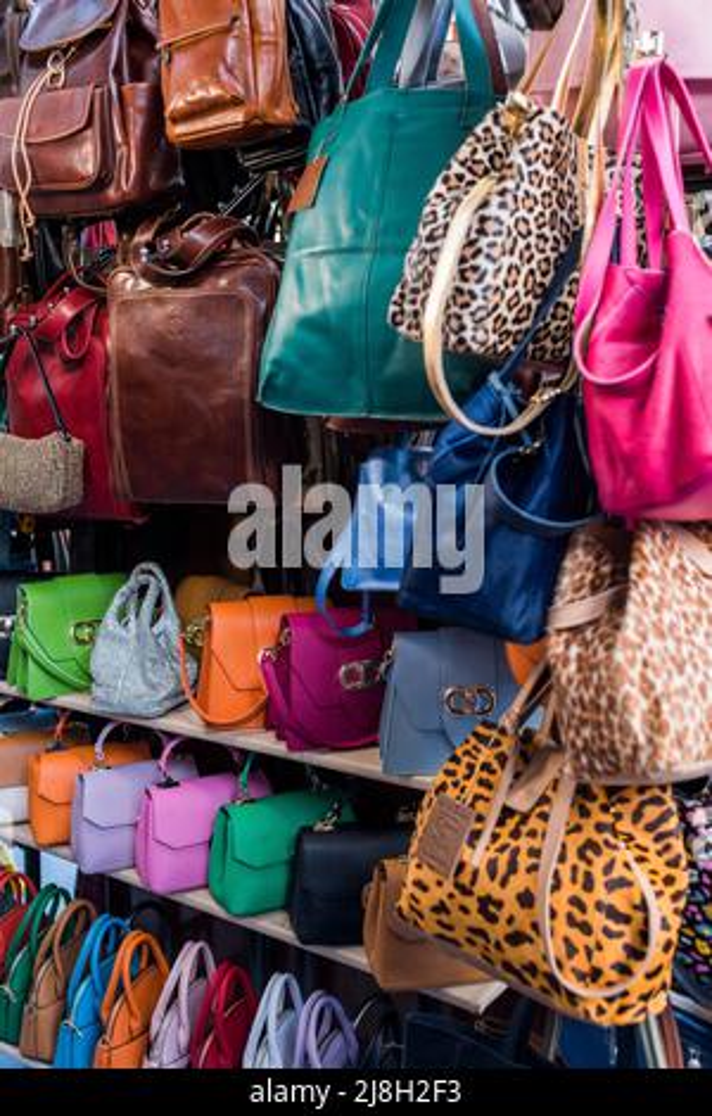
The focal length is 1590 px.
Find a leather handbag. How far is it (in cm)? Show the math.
Pixel: (554, 879)
Edges: (449, 761), (663, 1007)
Span in pixels = √((663 - 449)² + (1007 - 761)²) = 326 px
True span ≈ 30.7 cm
Depth = focal length × true span / span in pixels = 1590 × 30.7 / 326 = 149.7 cm
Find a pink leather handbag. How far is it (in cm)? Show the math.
Pixel: (186, 825)
Edges: (143, 882), (250, 758)
Span in pixels = √((250 - 143)² + (882 - 758)²) = 164 px
True span ≈ 22.4 cm
Depth = focal length × true span / span in pixels = 1590 × 22.4 / 164 = 217.2 cm
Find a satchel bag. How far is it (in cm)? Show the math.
Pixel: (172, 354)
Edges: (191, 502), (193, 217)
Span in pixels = √((193 - 191)² + (502 - 217)²) = 285 px
True span ≈ 35.3 cm
Depth = focal length × true span / span in pixels = 1590 × 35.3 / 285 = 196.9 cm
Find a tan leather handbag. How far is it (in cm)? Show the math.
Pixel: (53, 981)
Edges: (29, 1057), (77, 901)
Span in pixels = √((77 - 29)² + (1057 - 901)²) = 163 px
True span ≈ 23.7 cm
Depth = focal length × true span / span in pixels = 1590 × 23.7 / 163 = 231.2 cm
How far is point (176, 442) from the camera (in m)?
1.99
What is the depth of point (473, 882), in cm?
152.6
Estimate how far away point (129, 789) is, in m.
2.27
